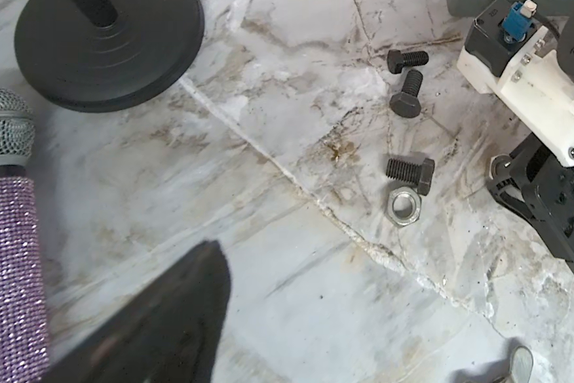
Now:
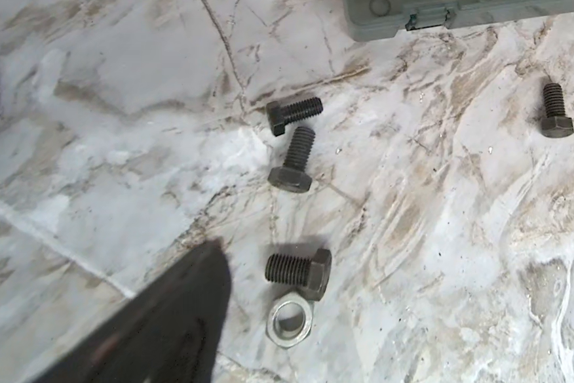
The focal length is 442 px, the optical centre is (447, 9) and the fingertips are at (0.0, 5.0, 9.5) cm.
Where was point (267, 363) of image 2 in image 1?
[383, 241]
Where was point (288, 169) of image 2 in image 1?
[406, 94]
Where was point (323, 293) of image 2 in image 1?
[427, 193]
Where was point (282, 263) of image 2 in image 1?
[399, 165]
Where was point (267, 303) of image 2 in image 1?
[385, 194]
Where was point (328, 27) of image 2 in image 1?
[431, 5]
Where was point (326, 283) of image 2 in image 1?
[429, 187]
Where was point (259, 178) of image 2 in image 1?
[380, 105]
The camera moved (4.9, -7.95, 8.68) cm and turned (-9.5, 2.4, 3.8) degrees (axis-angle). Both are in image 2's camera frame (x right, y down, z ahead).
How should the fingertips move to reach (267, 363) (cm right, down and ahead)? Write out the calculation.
Same point in image 1: (383, 241)
Lens distortion: small
Without the rotation = (383, 241) rotated by (9.5, -2.4, -3.8) degrees = (381, 159)
Disparity in y = 159 − 363 = -204 px
Pixels from centre = 159 − 9 = 150 px
Depth = (focal length × move down − pixels from centre × move ahead) ÷ disparity = (442 × (-7.95) − 150 × 8.68) ÷ (-204) = (-3513.9 − 1302) ÷ (-204) = -4815.9 ÷ (-204) = 23.6 cm
Right of the camera ≈ -9.6 cm
Down from the camera ≈ 17.7 cm
From the fingertips = (right, down, depth) − fingertips = (-9.6, 17.7, 23.6) − (0.0, 5.0, 9.5) = (-9.6, 12.7, 14.1) cm
Between the fingers? no
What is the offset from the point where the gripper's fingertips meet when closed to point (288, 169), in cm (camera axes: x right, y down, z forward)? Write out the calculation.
Same point in image 1: (406, 94)
Lens distortion: small
Without the rotation = (406, 94) rotated by (9.5, -2.4, -3.8) degrees = (391, 23)
Disparity in y = 23 − 169 = -146 px
Pixels from centre = 23 − 9 = 14 px
Depth = (focal length × move down − pixels from centre × move ahead) ÷ disparity = (442 × (-7.95) − 14 × 8.68) ÷ (-146) = (-3513.9 − 121.52) ÷ (-146) = -3635.42 ÷ (-146) = 24.9 cm
Right of the camera ≈ -8.9 cm
Down from the camera ≈ 8.4 cm
From the fingertips = (right, down, depth) − fingertips = (-8.9, 8.4, 24.9) − (0.0, 5.0, 9.5) = (-8.9, 3.4, 15.4) cm
Between the fingers? no
